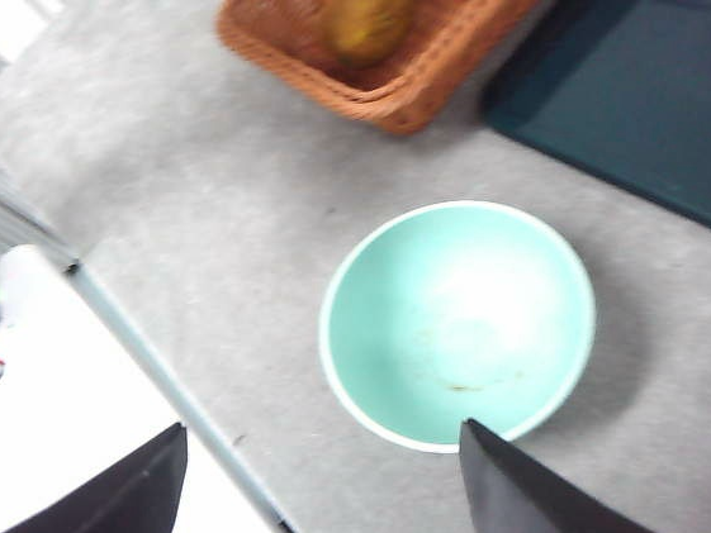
Query: Relative to the wicker basket seen at column 401, row 94, is the gripper on the left side? (yes/no)
Result: yes
Query: Assess: does a 100 millimeters forward motion of the gripper leave the fingertips short of the bowl seen at column 459, row 313? (yes/no)
Result: yes
Query: The bowl seen at column 459, row 313 must be brought in line with the gripper. Does it move left or right in the image?
Result: left
Query: Vertically in the frame, which direction is the wicker basket seen at column 401, row 94 from the bowl seen at column 459, row 313: down or up?
Result: up
